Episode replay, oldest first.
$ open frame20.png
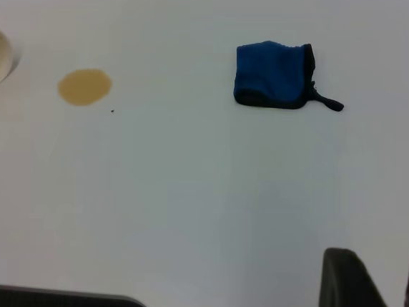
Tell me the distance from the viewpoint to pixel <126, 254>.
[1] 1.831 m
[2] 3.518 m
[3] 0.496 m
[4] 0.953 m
3
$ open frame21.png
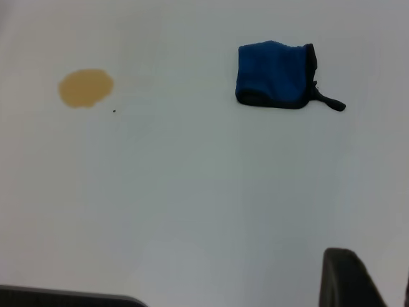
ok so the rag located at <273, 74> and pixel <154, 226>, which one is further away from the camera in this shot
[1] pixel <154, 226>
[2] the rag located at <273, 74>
2
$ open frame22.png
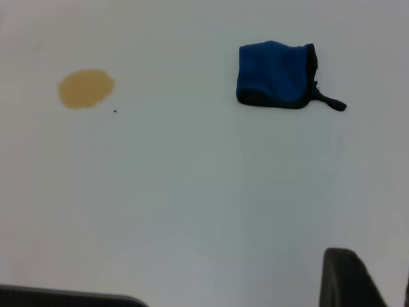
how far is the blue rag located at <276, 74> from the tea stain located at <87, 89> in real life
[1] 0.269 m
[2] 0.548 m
1
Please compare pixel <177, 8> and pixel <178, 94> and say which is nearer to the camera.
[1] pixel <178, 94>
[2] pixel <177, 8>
1
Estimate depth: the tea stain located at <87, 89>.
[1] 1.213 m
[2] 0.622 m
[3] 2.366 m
2
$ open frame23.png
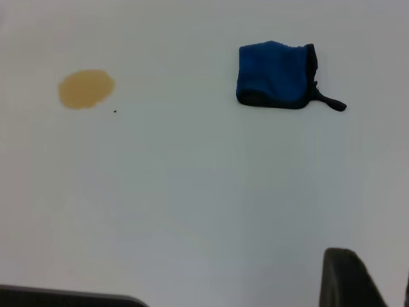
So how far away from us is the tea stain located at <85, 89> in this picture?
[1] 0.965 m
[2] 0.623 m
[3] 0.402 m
2
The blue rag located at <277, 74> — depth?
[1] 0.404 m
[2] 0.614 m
2
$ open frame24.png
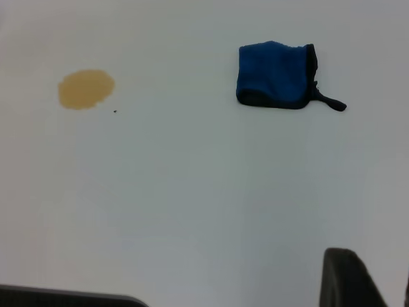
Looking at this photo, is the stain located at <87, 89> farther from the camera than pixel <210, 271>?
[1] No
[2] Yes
2
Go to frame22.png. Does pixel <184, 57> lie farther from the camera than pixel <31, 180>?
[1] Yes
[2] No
1
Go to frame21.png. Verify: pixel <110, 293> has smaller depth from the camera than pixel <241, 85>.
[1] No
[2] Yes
2
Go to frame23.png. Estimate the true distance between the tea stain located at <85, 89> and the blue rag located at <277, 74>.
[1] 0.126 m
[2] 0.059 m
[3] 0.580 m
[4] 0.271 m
4
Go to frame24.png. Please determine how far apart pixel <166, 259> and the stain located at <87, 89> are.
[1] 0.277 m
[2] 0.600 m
1
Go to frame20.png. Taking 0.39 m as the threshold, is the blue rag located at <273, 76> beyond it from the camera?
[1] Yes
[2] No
1
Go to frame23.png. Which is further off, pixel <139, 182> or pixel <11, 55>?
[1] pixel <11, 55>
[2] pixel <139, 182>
1
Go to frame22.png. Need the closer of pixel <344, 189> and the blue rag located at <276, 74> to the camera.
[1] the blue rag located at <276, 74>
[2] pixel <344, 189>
2
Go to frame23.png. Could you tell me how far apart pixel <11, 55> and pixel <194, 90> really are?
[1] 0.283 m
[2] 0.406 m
1
